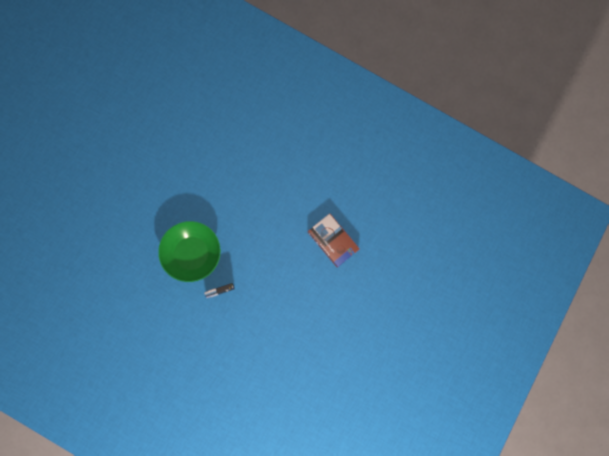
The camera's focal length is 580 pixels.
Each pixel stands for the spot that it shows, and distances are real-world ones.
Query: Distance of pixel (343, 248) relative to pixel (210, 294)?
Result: 263 millimeters
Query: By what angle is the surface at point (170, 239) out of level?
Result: 44 degrees
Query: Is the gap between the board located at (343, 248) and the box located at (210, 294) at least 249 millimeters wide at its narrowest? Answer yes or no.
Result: no
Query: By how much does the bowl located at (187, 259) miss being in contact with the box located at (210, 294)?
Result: 24 millimeters
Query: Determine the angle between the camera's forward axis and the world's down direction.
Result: 11 degrees
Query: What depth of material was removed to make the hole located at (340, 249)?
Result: 4 millimeters
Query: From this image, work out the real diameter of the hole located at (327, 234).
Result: 27 millimeters
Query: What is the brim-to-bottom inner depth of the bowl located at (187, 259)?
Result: 24 millimeters
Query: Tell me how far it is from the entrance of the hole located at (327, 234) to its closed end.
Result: 8 millimeters
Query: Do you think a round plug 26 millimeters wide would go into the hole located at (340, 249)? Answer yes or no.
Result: no
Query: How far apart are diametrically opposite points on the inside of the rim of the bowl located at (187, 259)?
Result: 110 millimeters
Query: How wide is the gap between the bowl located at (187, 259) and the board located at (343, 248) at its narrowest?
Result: 169 millimeters
